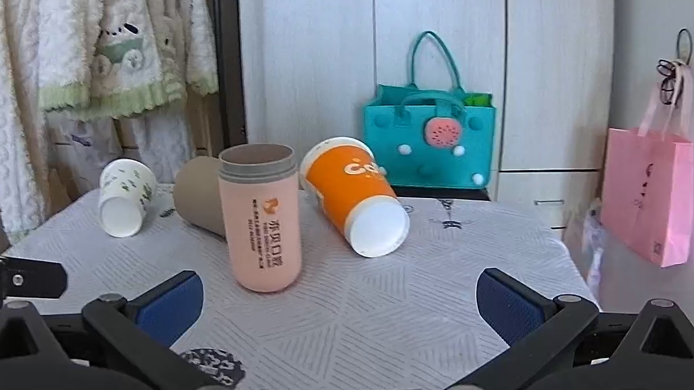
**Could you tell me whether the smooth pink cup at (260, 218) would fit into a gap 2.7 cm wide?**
no

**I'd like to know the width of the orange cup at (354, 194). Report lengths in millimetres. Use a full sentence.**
The real-world width of the orange cup at (354, 194) is close to 72 mm.

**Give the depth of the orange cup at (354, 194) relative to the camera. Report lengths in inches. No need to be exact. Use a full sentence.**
The orange cup at (354, 194) sits 16 in from the camera.

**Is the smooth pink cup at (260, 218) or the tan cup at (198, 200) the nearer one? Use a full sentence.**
Of the tan cup at (198, 200) and the smooth pink cup at (260, 218), the one nearer the lens is the smooth pink cup.

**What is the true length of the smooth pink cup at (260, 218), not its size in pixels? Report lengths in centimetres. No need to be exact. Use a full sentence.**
Measured end to end, the smooth pink cup at (260, 218) is approximately 12 cm.

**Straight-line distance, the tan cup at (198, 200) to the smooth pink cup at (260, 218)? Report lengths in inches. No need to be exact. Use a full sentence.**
Measured point to point, the tan cup at (198, 200) and the smooth pink cup at (260, 218) are 5 in apart.

